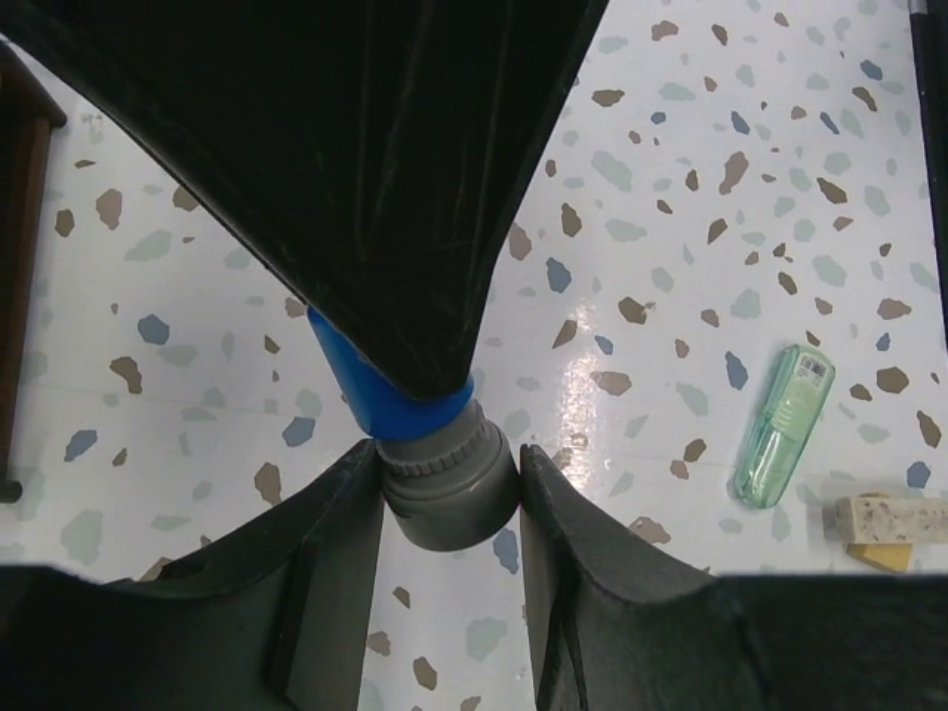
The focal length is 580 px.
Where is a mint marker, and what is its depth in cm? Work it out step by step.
Pixel: (784, 425)
Opposite edges: (748, 505), (815, 349)
Span in the image = √((815 - 748)² + (505 - 349)²) = 170 px
Actual span ≈ 8.5 cm
Distance = focal length × actual span / span in the image = 580 × 8.5 / 170 = 29.0 cm
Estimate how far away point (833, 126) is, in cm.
34.0
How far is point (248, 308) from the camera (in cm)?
27.0
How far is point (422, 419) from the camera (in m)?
0.12
